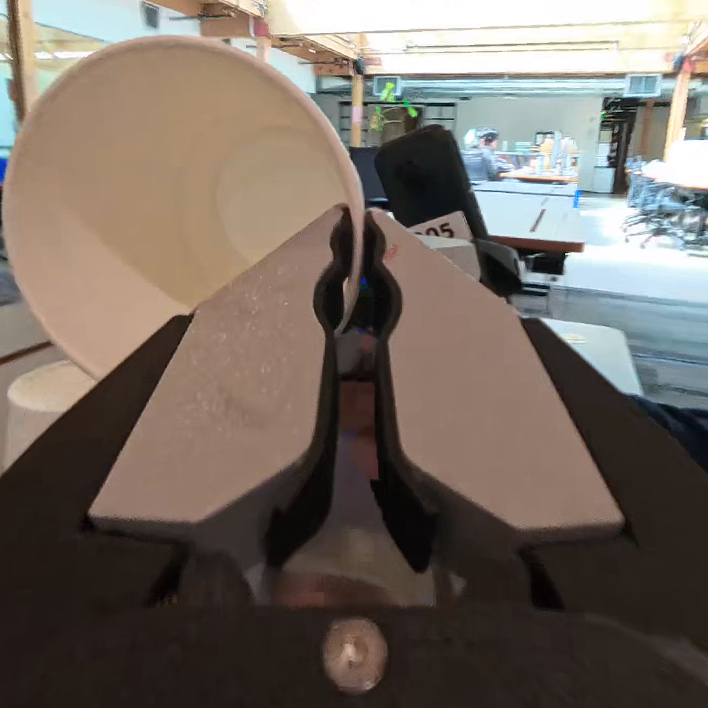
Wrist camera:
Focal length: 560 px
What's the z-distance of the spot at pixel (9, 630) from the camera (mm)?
About 61 mm.
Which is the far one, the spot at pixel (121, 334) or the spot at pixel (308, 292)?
The spot at pixel (121, 334).
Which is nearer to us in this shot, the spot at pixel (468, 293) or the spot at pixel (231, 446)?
The spot at pixel (231, 446).
